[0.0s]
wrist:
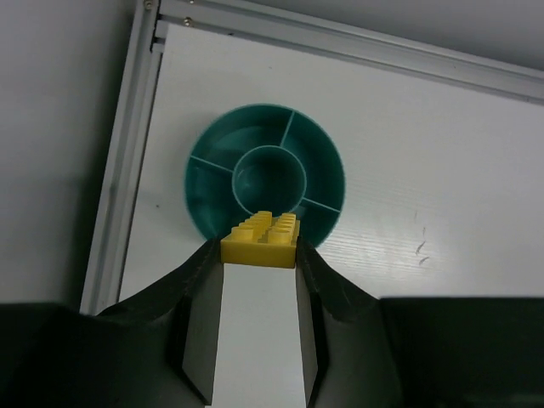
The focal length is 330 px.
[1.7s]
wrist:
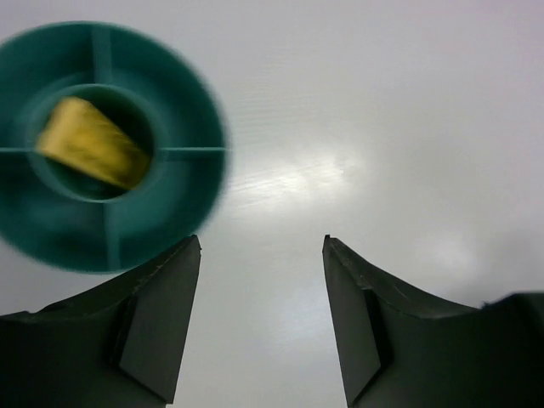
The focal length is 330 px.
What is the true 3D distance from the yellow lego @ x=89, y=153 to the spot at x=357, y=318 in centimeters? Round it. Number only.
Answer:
17
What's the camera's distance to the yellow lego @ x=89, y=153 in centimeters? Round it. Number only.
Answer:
19
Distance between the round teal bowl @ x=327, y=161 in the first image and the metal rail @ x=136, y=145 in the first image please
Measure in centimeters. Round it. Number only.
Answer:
22
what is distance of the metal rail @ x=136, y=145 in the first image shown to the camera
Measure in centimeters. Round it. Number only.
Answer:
39
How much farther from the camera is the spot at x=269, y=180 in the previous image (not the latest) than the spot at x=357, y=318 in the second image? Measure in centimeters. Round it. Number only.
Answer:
26
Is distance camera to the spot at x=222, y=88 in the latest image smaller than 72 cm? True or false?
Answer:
True.
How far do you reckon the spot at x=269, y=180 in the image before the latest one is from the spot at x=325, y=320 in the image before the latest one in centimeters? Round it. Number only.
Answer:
30
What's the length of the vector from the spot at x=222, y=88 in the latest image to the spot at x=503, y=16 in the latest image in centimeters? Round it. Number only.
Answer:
42
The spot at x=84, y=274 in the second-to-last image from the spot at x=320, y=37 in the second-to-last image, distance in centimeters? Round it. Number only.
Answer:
42
